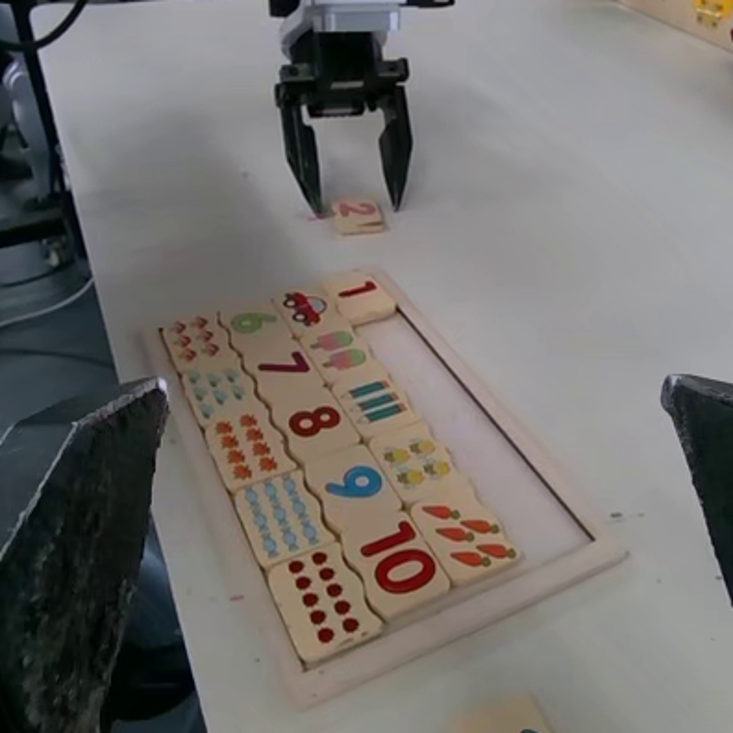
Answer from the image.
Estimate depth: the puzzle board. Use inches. 10.6 inches
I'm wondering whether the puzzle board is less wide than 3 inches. No
